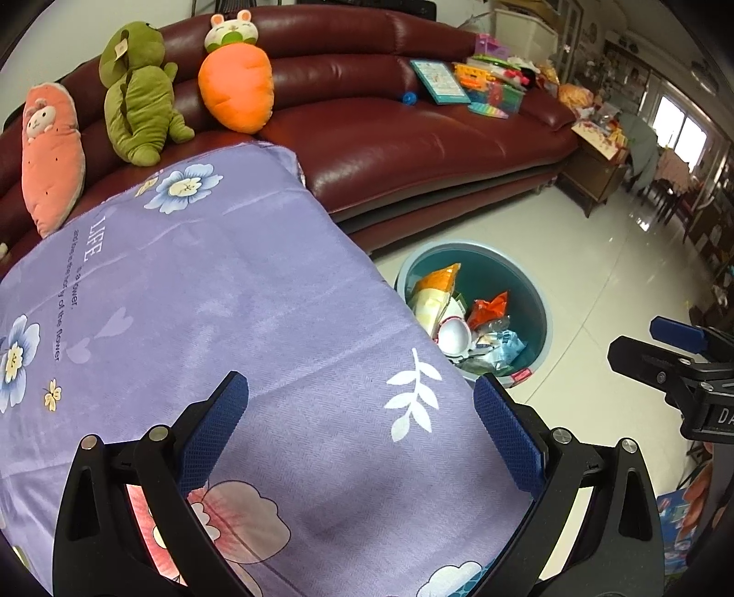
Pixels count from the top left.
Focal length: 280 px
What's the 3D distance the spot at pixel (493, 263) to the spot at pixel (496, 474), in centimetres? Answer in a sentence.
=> The distance of the spot at pixel (493, 263) from the spot at pixel (496, 474) is about 33.0 centimetres.
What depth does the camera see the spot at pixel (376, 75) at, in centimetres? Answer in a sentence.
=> From the lens, the spot at pixel (376, 75) is about 90.9 centimetres away.
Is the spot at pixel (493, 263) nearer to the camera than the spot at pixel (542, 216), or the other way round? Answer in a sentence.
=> Between the spot at pixel (493, 263) and the spot at pixel (542, 216), the nearer to the camera turns out to be the spot at pixel (493, 263).
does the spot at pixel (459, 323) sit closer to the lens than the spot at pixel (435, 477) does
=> No.
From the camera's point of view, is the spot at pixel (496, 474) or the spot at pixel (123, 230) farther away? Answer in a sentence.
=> As for the spot at pixel (123, 230) and the spot at pixel (496, 474), the farther away is the spot at pixel (123, 230).
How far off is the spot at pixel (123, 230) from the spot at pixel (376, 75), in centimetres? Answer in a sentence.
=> As the crow flies, the spot at pixel (376, 75) to the spot at pixel (123, 230) is 111.3 centimetres.
